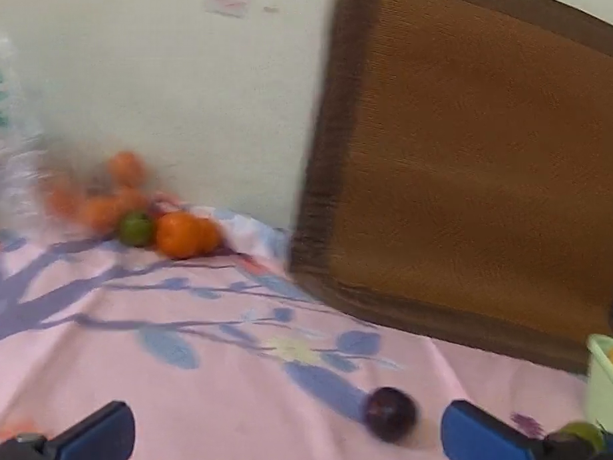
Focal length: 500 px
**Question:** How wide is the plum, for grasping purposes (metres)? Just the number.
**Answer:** 0.029

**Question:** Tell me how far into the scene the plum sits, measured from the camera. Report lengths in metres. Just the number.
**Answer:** 0.233

